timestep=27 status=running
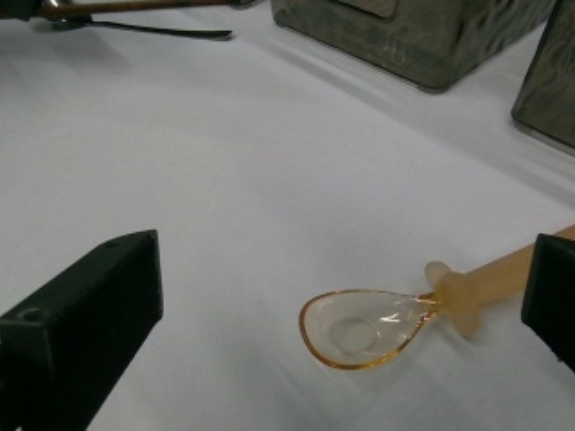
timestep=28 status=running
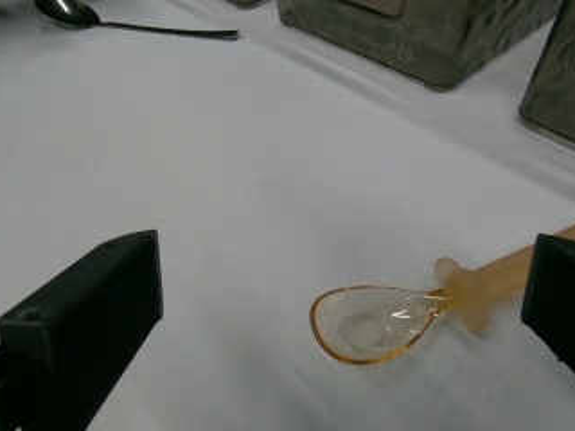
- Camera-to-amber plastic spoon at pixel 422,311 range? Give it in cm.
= 13.1
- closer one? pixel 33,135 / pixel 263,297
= pixel 263,297
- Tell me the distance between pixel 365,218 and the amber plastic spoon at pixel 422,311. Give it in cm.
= 4.8
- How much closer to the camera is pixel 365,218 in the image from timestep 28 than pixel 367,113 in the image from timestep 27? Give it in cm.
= 4.4
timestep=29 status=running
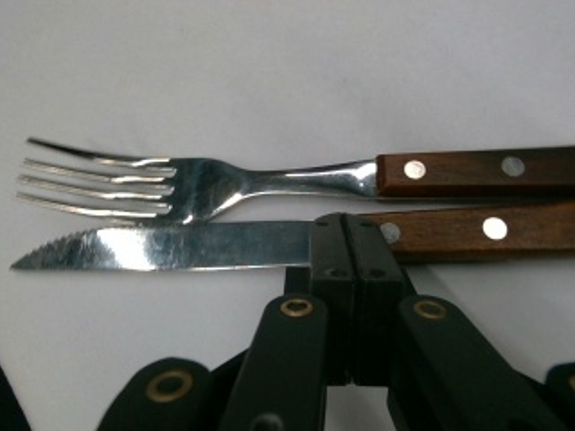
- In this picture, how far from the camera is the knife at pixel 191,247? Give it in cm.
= 9.9
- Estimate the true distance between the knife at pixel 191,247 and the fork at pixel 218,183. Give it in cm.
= 2.0
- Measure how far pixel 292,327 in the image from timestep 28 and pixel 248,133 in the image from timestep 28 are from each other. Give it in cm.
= 11.3
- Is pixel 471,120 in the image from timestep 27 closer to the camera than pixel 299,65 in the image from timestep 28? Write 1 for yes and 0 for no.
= 1
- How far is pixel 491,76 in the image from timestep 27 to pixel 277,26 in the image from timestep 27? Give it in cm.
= 15.3
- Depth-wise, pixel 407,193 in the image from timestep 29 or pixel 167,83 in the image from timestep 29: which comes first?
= pixel 407,193 in the image from timestep 29
